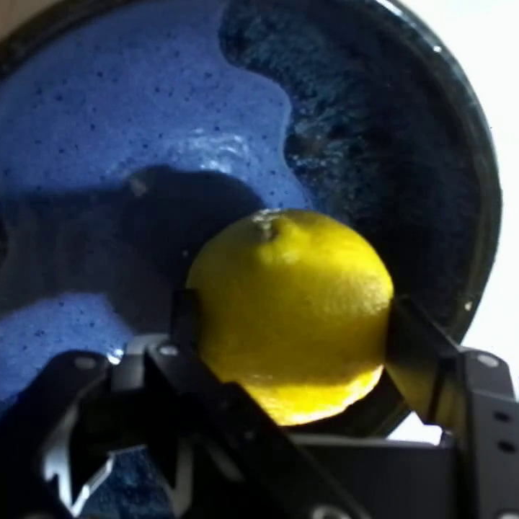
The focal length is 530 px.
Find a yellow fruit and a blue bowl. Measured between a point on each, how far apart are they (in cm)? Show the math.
Yellow fruit: pixel (293, 267), depth ≈ 15.2 cm
Blue bowl: pixel (80, 108), depth ≈ 16.0 cm
Difference across the image ≈ 7.9 cm
Depth difference = 16.0 - 15.2 = 0.8 cm
Distance = √(difference across the image² + depth difference²) = √(7.9² + 0.8²) = 7.9 cm
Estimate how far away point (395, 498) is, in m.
0.084
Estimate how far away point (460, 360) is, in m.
0.125
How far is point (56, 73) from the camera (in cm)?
14.6
